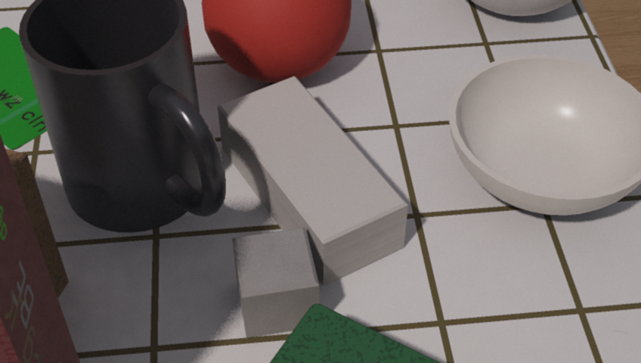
the cube near 274,280/the point at 552,182 farther from lens - The point at 552,182
depth of the bowl near 549,133 - 0.460 m
more distant of the point at 20,197 / the block near 313,178 - The block near 313,178
the mug near 123,110 camera range - 0.370 m
the point at 231,38 distance from lens - 0.452 m
the point at 493,164 camera range - 0.445 m
farther one between the point at 515,96 and the point at 35,82 - The point at 515,96
